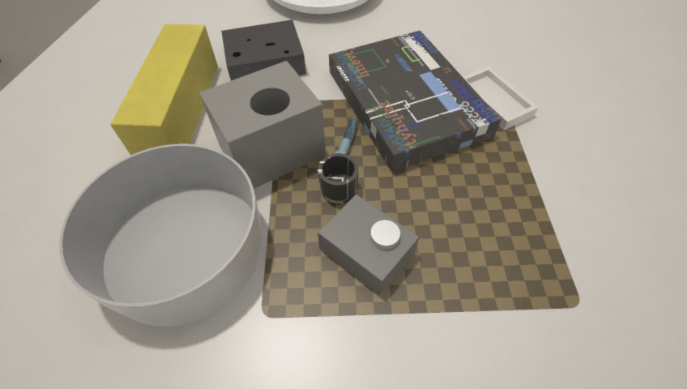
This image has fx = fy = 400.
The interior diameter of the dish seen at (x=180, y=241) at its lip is 14.5 cm.
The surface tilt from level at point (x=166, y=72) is 0 degrees.
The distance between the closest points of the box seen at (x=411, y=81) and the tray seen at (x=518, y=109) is 0.7 cm.
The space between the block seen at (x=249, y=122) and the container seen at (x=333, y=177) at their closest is 2.5 cm.
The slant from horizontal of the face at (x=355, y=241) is 0 degrees.
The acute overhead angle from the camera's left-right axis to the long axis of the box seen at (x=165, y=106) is 87 degrees.
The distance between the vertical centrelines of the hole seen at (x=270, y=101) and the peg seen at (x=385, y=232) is 15.5 cm.
